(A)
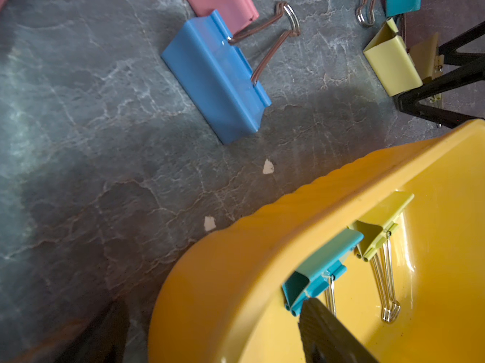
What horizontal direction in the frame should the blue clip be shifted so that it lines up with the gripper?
left
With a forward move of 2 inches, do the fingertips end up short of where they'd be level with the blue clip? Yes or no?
no
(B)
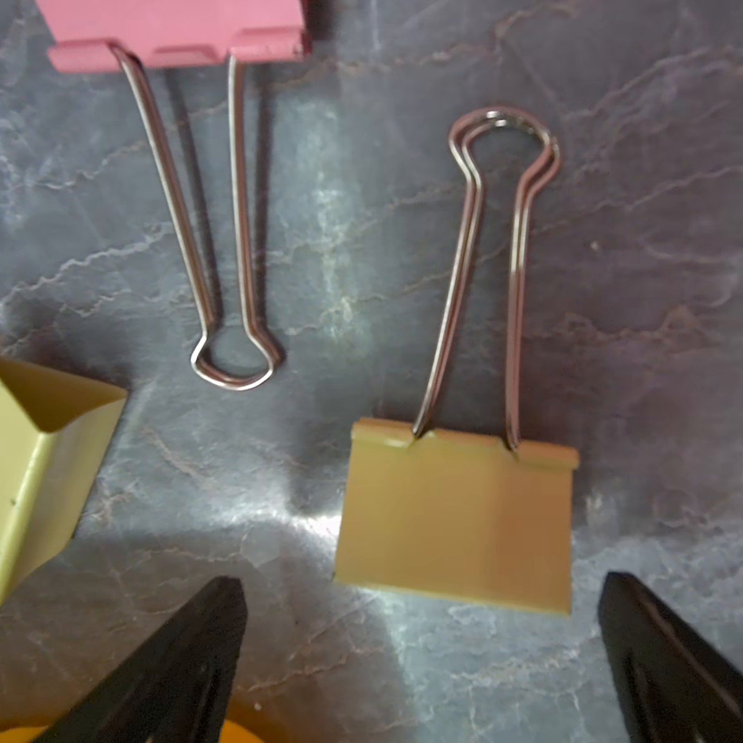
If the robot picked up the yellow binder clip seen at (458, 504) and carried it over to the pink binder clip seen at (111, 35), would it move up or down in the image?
up
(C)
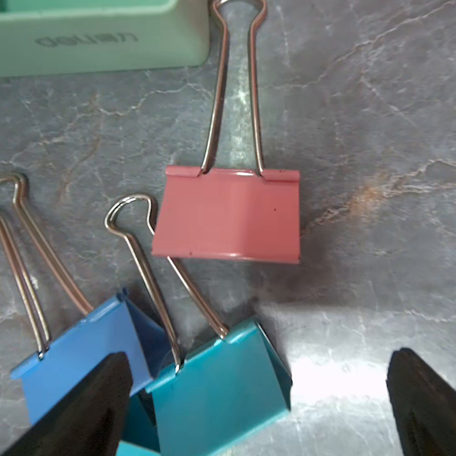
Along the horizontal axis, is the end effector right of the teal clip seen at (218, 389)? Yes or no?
yes
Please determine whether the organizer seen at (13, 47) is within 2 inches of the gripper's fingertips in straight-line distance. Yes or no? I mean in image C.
no
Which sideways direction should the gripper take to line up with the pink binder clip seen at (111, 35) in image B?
left
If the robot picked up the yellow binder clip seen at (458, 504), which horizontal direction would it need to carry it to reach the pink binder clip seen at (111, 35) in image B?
left
